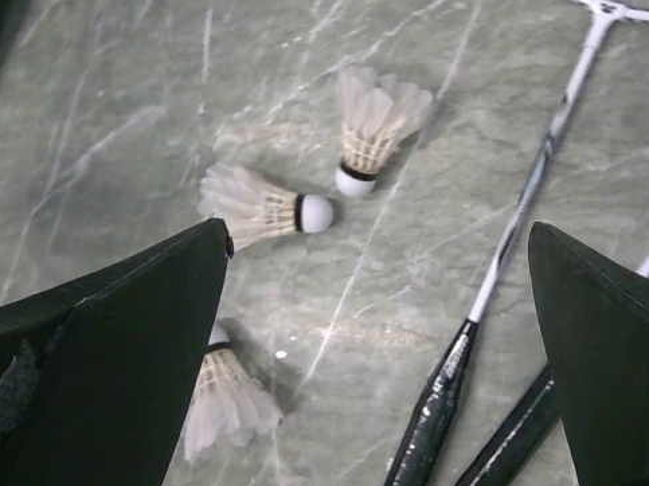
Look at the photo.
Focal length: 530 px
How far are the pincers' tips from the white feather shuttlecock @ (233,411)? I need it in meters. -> Approx. 0.252 meters
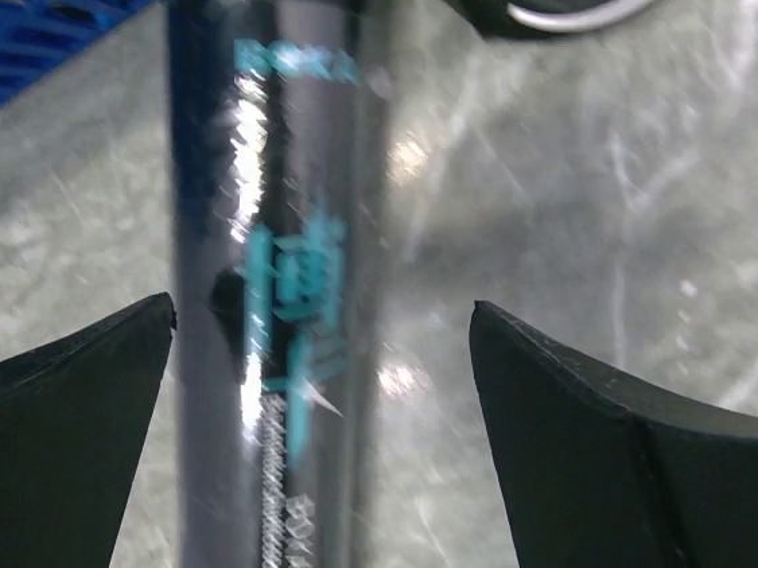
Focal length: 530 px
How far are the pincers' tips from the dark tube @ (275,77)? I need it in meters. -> Approx. 0.066 meters
